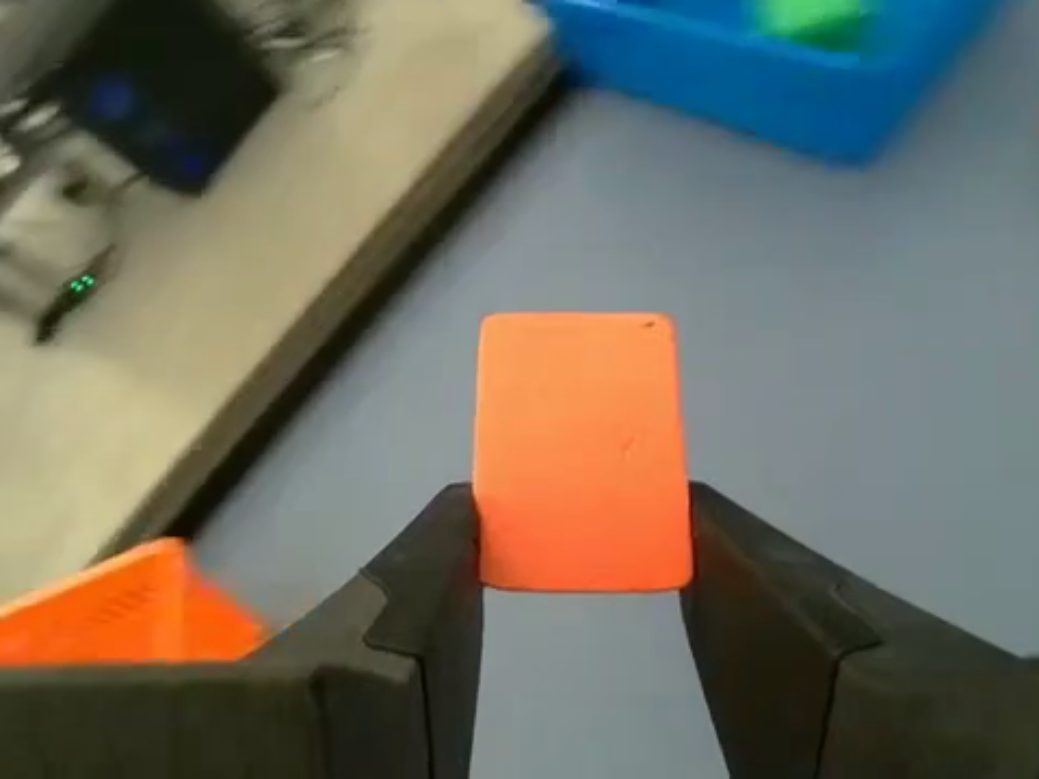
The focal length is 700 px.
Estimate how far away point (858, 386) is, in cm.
20.2
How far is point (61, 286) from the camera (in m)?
2.208
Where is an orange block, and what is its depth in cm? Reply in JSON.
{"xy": [583, 498], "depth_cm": 9.9}
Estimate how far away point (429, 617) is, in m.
0.065
